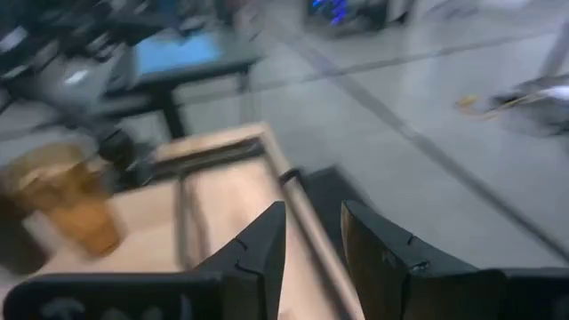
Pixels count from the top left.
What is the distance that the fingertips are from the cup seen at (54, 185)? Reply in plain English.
The fingertips are 377 millimeters from the cup seen at (54, 185).
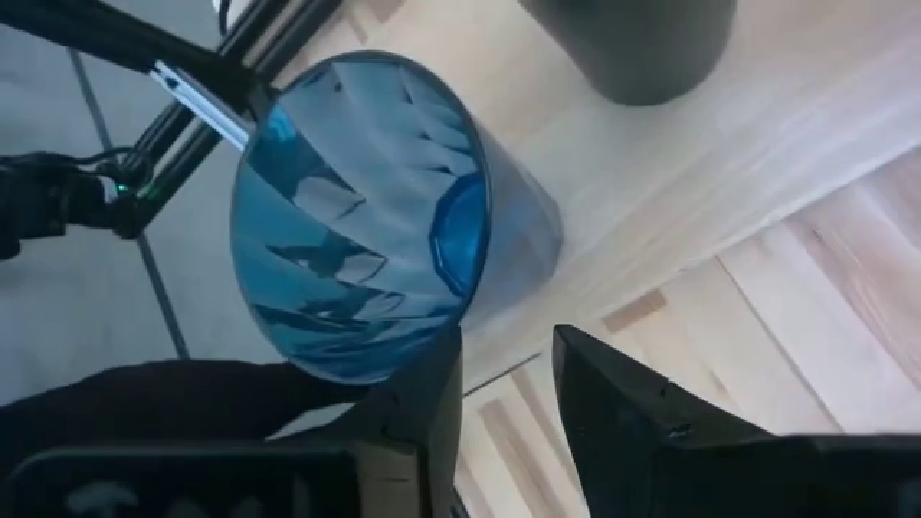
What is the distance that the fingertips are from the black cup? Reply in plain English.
The fingertips are 100 millimeters from the black cup.
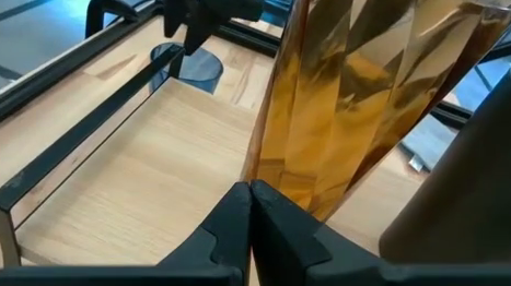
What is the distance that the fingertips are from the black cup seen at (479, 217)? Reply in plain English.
The fingertips are 136 millimeters from the black cup seen at (479, 217).
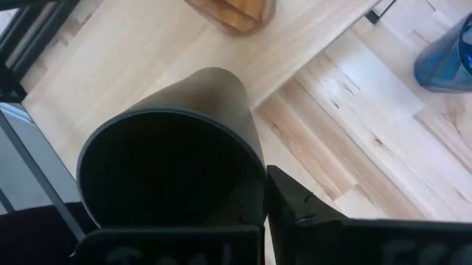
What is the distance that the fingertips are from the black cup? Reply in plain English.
The fingertips are 64 millimeters from the black cup.
